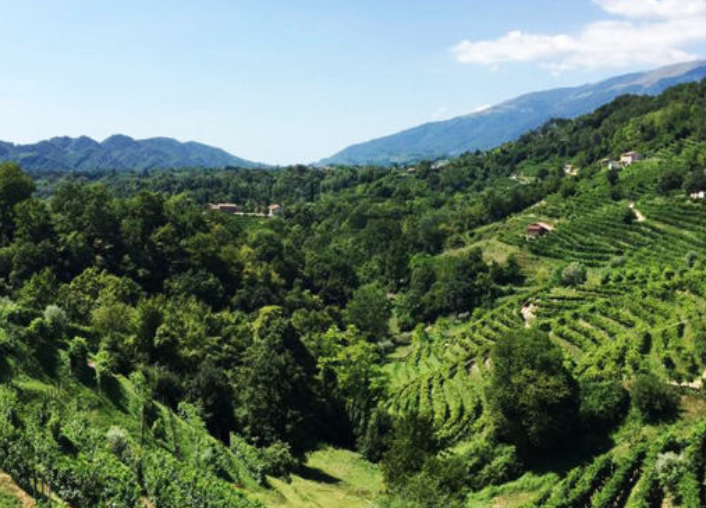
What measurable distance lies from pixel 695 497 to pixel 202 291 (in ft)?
192

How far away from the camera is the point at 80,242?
66.4 meters

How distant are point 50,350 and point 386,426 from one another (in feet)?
83.0

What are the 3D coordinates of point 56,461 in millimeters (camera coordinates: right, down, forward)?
(-12197, 8508, 22814)

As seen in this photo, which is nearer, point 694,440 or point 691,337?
point 694,440

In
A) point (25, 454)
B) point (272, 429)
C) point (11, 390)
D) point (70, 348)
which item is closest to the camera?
point (25, 454)

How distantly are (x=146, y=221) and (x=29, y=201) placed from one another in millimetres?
15137

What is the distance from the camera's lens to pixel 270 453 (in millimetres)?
37168

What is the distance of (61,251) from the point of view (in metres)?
65.1

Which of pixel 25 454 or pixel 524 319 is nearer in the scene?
pixel 25 454

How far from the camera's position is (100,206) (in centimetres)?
7350

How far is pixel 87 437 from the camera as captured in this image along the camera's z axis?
26.5m

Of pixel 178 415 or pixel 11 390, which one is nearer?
pixel 11 390

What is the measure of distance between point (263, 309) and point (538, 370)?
3739 cm

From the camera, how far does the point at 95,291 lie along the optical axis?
6005 cm

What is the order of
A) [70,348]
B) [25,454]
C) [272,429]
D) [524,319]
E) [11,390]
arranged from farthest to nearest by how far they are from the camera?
[524,319] → [272,429] → [70,348] → [11,390] → [25,454]

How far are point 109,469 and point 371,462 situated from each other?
24.4 meters

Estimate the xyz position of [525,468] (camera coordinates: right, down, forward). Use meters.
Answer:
(10.71, 13.32, 35.57)

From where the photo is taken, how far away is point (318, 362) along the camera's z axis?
52893 mm

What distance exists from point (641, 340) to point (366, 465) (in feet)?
73.0

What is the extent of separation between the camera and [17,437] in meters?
23.0

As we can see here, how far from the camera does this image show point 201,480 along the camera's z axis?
25.4 metres

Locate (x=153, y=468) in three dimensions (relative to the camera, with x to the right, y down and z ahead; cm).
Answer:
(-906, 971, 2536)
